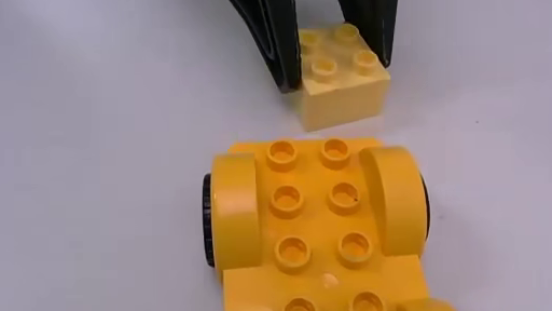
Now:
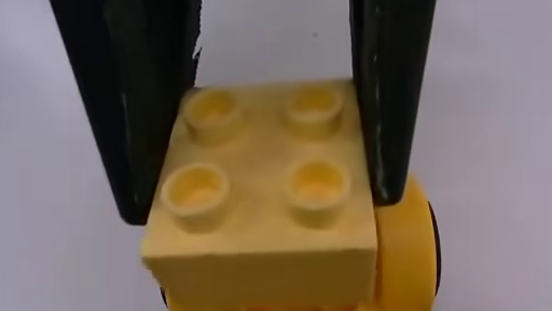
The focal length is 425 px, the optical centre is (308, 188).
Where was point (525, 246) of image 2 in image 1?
[515, 253]
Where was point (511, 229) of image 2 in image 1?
[504, 238]
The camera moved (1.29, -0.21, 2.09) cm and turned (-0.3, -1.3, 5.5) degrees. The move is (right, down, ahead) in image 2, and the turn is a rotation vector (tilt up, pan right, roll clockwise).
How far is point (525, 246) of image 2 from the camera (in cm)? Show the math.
Same point in image 1: (515, 253)
Lens distortion: small
With the camera's turn undone = (515, 253) rotated by (0.3, 1.3, -5.5) degrees = (532, 231)
Shift in y = 231 − 246 = -15 px
Pixels from centre = 231 − 188 = 43 px
Depth = (focal length × move down − pixels from centre × move ahead) ÷ shift = (425 × (-0.21) − 43 × 2.09) ÷ (-15) = (-89.25 − 89.87) ÷ (-15) = -179.12 ÷ (-15) = 11.9 cm
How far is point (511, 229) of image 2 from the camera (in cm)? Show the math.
Same point in image 1: (504, 238)
Lens distortion: small
With the camera's turn undone = (504, 238) rotated by (0.3, 1.3, -5.5) degrees = (520, 217)
Shift in y = 217 − 229 = -12 px
Pixels from centre = 217 − 188 = 29 px
Depth = (focal length × move down − pixels from centre × move ahead) ÷ shift = (425 × (-0.21) − 29 × 2.09) ÷ (-12) = (-89.25 − 60.61) ÷ (-12) = -149.86 ÷ (-12) = 12.5 cm
